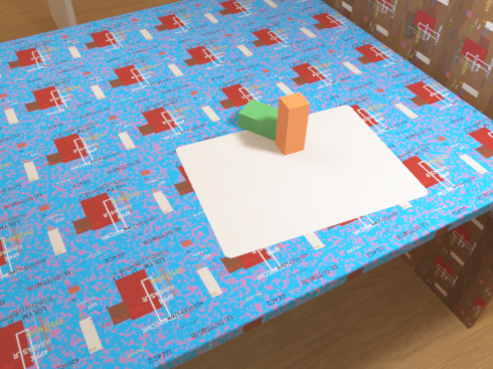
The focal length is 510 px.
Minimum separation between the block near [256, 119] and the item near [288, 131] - 0.008 m
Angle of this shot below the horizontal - 46 degrees
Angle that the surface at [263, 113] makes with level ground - 0 degrees
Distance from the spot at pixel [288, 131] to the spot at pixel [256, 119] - 0.104 m
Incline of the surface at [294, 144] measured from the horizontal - 90 degrees
